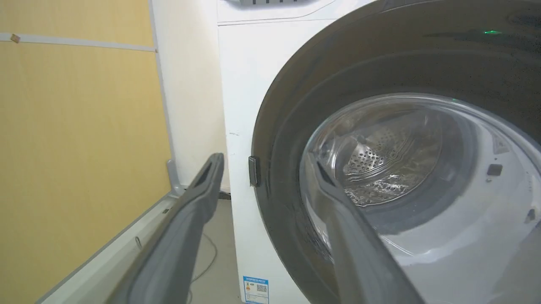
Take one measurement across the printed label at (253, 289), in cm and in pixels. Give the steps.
Physical size ≈ 6.9 cm
Opposite edges: (244, 290), (268, 289)
Apparent size = √((268 − 244)² + (290 − 289)²) = 24 px
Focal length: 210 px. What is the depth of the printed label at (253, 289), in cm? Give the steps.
Distance = focal length × physical size / apparent size = 210 × 6.9 / 24 = 60.4 cm
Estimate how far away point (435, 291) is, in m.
0.45
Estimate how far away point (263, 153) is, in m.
0.38
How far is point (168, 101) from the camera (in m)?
1.02
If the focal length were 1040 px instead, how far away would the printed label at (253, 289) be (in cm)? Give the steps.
Distance = focal length × physical size / apparent size = 1040 × 6.9 / 24 = 299.0 cm
